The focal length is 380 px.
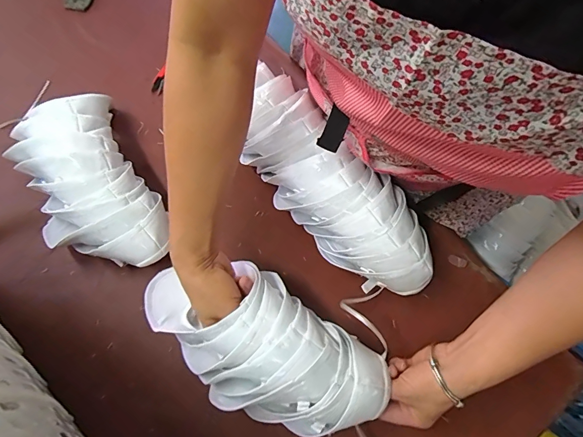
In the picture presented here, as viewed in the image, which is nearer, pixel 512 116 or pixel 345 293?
pixel 512 116

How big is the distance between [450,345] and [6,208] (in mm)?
642

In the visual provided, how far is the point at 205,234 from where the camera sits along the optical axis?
0.410 metres

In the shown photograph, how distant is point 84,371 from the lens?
0.490 metres

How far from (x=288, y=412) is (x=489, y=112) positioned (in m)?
0.364

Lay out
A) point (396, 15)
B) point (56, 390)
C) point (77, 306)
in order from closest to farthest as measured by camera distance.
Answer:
1. point (396, 15)
2. point (56, 390)
3. point (77, 306)

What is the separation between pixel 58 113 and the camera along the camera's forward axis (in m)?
0.516

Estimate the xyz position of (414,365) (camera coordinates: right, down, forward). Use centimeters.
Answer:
(14.6, 17.3, 45.8)

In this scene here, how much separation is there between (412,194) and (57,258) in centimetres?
53.3

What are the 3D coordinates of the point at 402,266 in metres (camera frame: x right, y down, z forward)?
(0.141, 0.061, 0.489)

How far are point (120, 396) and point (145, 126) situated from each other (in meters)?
0.417

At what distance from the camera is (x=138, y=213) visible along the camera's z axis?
1.669 feet

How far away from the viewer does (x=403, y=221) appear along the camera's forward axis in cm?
49.2

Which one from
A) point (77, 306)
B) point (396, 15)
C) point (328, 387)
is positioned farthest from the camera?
point (77, 306)

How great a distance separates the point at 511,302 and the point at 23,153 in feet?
1.988

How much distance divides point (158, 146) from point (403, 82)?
0.509 metres

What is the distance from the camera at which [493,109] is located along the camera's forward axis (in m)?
0.204

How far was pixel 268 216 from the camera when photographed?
59.7 cm

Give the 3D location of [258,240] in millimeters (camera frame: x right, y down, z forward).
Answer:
(-50, 33, 580)

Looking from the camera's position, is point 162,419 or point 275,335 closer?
point 275,335

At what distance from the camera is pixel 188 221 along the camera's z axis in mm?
391

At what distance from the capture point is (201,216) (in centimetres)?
39.5

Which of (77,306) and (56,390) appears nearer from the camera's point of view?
(56,390)
